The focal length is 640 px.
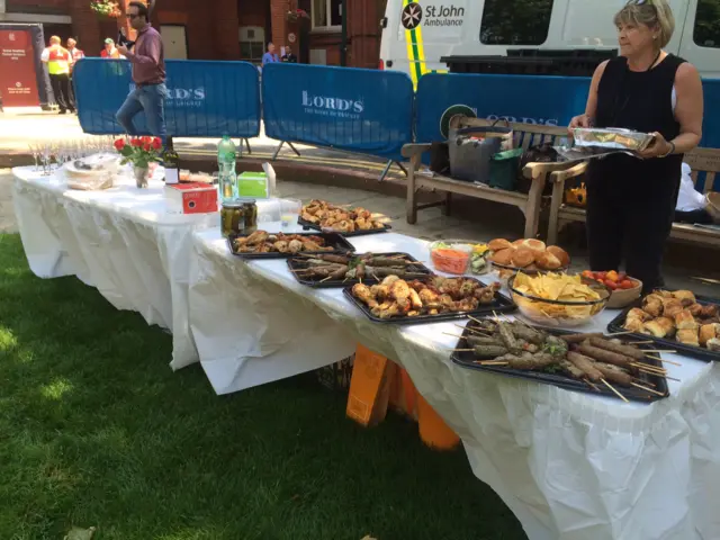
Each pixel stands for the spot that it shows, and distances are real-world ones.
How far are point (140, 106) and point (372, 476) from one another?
6.70 m

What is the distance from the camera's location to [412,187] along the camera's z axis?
6.61 m

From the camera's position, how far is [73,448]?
292 centimetres

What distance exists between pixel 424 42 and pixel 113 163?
5.44 meters

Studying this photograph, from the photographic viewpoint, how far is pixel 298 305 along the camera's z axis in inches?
127

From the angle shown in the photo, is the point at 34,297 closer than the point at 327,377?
No

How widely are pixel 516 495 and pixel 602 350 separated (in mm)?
539

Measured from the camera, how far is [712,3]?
19.3 ft

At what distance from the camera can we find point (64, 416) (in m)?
3.18

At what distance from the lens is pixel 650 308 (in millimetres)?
2119

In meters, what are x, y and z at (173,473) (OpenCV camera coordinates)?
(-0.80, 0.88, 2.77)

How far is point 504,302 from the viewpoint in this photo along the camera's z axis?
2.30 m

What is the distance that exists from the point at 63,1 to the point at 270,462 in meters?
23.9

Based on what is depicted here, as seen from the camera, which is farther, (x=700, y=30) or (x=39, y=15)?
(x=39, y=15)

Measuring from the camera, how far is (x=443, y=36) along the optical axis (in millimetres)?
8312

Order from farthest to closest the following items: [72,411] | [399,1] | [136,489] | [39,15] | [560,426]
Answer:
[39,15] → [399,1] → [72,411] → [136,489] → [560,426]

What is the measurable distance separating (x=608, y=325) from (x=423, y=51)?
23.6 feet

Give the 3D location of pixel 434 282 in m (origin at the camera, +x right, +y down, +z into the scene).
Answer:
(0.29, 0.05, 2.46)

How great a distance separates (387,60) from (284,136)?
1.83 metres

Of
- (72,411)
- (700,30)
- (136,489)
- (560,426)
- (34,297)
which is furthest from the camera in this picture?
(700,30)

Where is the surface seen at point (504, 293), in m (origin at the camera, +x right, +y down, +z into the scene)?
(0.55, 0.09, 2.45)

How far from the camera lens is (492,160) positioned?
18.9 feet
